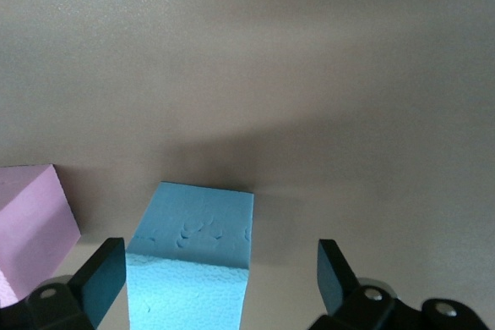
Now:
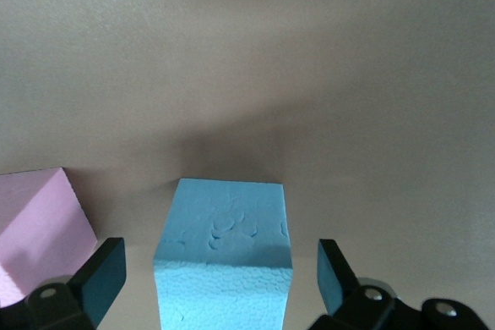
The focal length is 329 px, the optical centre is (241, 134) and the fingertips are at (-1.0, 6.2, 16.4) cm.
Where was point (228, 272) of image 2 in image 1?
[191, 269]
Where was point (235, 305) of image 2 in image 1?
[196, 300]
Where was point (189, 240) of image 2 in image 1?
[159, 238]
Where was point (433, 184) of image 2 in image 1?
[393, 202]
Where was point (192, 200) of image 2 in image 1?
[167, 203]
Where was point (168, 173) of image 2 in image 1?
[149, 176]
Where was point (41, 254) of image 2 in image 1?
[26, 242]
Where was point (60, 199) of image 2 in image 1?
[48, 193]
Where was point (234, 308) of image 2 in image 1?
[196, 303]
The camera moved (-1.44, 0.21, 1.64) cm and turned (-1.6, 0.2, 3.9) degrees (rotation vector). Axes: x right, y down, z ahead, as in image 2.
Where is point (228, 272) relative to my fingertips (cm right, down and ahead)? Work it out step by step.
Same point in image 1: (191, 269)
Lens distortion: small
With the camera's turn undone = (191, 269) rotated by (1.6, -0.2, -3.9) degrees = (199, 262)
Disparity in x = 199 - 228 = -29 px
Pixels from centre = 199 - 241 = -42 px
Depth = (focal length * move right - pixels from centre * move ahead) / disparity = (329 * (-1.44) - (-42) * 1.64) / (-29) = (-473.76 - (-68.88)) / (-29) = -404.88 / (-29) = 14.0 cm
Right of the camera = (x - centre x) * depth / focal length = (228 - 241) * 14.0 / 329 = -0.6 cm
Down from the camera = (y - centre y) * depth / focal length = (272 - 134) * 14.0 / 329 = 5.9 cm
Offset = (right, down, depth) - fingertips = (-0.6, 5.9, 14.0) - (-1.0, 6.2, 16.4) = (0.4, -0.3, -2.4) cm
Between the fingers? yes
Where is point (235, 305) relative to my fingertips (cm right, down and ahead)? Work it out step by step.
Same point in image 1: (196, 300)
Lens distortion: small
With the camera's turn undone = (196, 300) rotated by (1.6, -0.2, -3.9) degrees = (206, 291)
Disparity in x = 206 - 235 = -29 px
Pixels from centre = 206 - 241 = -35 px
Depth = (focal length * move right - pixels from centre * move ahead) / disparity = (329 * (-1.44) - (-35) * 1.64) / (-29) = (-473.76 - (-57.4)) / (-29) = -416.36 / (-29) = 14.4 cm
Right of the camera = (x - centre x) * depth / focal length = (235 - 241) * 14.4 / 329 = -0.3 cm
Down from the camera = (y - centre y) * depth / focal length = (305 - 134) * 14.4 / 329 = 7.5 cm
Offset = (right, down, depth) - fingertips = (-0.3, 7.5, 14.4) - (-1.0, 6.2, 16.4) = (0.7, 1.3, -2.0) cm
Between the fingers? maybe
